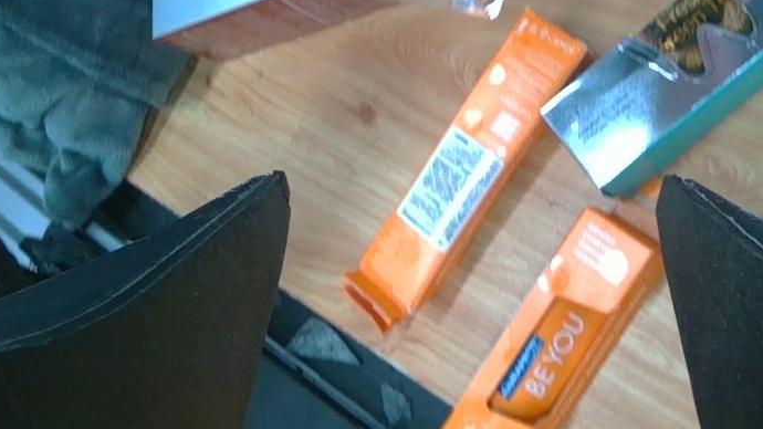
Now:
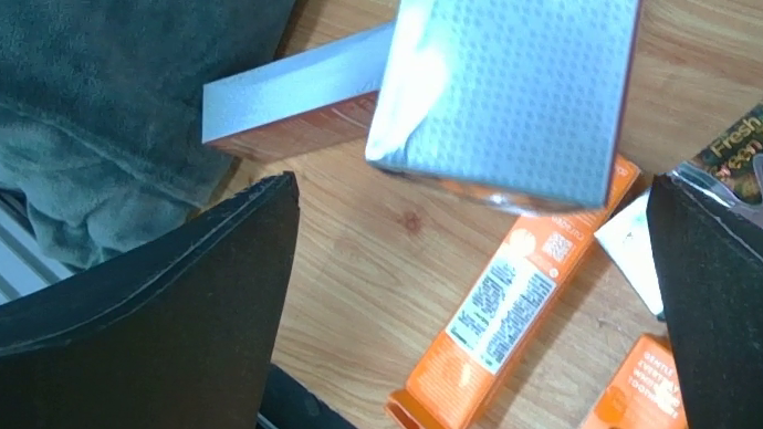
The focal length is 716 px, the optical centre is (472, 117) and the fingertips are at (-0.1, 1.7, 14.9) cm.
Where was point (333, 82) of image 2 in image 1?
out of view
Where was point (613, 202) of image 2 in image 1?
[560, 80]
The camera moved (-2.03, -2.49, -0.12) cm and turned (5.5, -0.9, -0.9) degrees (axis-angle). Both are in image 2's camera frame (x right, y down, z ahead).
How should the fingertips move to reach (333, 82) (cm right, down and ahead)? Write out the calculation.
In image 1: out of view, so can't triangulate
Depth by eye ≈ 40.3 cm
Right of the camera = (x − centre x) × depth ÷ focal length = (333 − 472) × 40.3 ÷ 716 = -7.8 cm
Down from the camera = (y − centre y) × depth ÷ focal length = (82 − 117) × 40.3 ÷ 716 = -2.0 cm
Offset = (right, down, depth) − fingertips = (-7.8, -2.0, 40.3) − (-0.1, 1.7, 14.9) = (-7.7, -3.7, 25.4) cm
Between the fingers? no
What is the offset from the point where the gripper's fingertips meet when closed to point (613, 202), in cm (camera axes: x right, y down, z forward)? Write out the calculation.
In image 1: (560, 80)
Lens distortion: small
With the camera's turn undone = (560, 80) rotated by (-5.5, 0.9, 0.9) degrees = (571, 150)
Shift in y = 150 − 202 = -52 px
Pixels from centre = 150 − 117 = 33 px
Depth = (focal length × move down − pixels from centre × move ahead) ÷ shift = (716 × (-2.49) − 33 × (-0.12)) ÷ (-52) = (-1782.84 − (-3.96)) ÷ (-52) = -1778.88 ÷ (-52) = 34.2 cm
Right of the camera = (x − centre x) × depth ÷ focal length = (613 − 472) × 34.2 ÷ 716 = 6.7 cm
Down from the camera = (y − centre y) × depth ÷ focal length = (202 − 117) × 34.2 ÷ 716 = 4.1 cm
Offset = (right, down, depth) − fingertips = (6.7, 4.1, 34.2) − (-0.1, 1.7, 14.9) = (6.8, 2.4, 19.3) cm
Between the fingers? no
